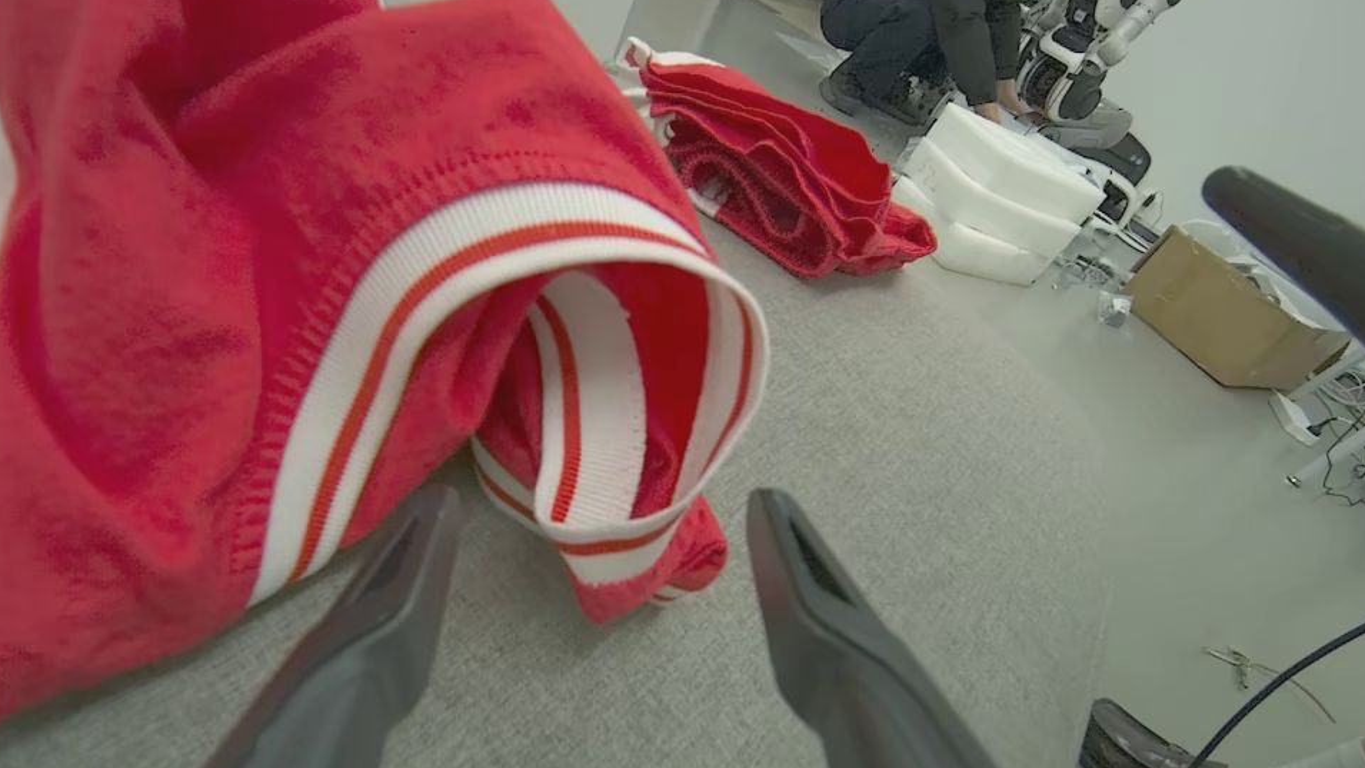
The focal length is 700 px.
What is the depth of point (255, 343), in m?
0.116
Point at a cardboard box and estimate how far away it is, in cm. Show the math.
Pixel: (1217, 305)
Edge pixels: (1138, 267), (1310, 375)
Size in the image = sqrt((1310 - 1138)^2 + (375 - 267)^2) = 203 px
True size: about 59.1 cm
Distance = focal length * true size / size in the image = 700 * 59.1 / 203 = 203.8 cm
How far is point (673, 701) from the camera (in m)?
0.160
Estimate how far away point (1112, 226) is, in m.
2.831
